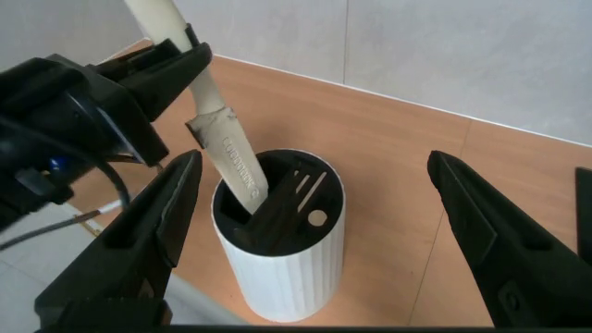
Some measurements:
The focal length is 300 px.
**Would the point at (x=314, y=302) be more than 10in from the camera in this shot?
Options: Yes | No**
Yes

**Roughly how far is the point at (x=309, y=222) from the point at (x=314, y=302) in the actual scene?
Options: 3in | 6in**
6in

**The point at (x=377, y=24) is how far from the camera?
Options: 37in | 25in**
25in

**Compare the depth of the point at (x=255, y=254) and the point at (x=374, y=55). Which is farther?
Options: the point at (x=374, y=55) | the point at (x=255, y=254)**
the point at (x=374, y=55)

